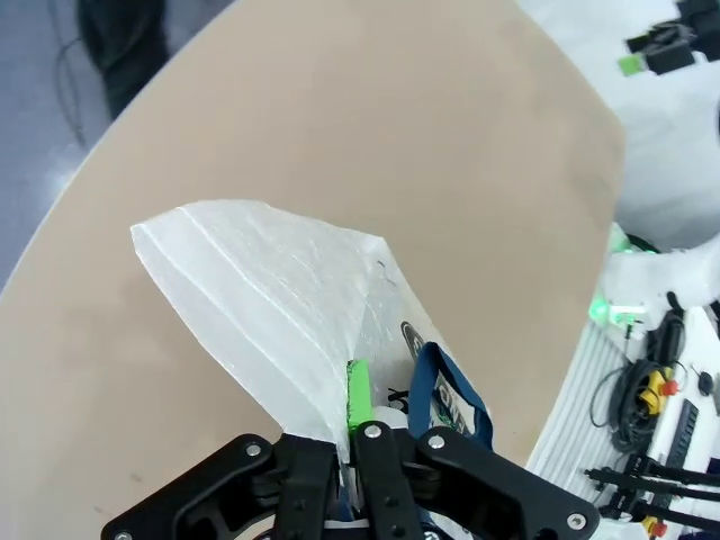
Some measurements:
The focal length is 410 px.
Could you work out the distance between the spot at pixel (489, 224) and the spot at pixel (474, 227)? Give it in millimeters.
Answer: 26
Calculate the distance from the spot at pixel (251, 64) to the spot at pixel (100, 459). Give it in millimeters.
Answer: 399
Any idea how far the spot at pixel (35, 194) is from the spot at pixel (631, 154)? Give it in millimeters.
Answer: 2095
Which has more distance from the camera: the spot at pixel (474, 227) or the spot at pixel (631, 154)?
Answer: spot at pixel (631, 154)
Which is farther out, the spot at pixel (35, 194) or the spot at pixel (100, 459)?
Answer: spot at pixel (35, 194)
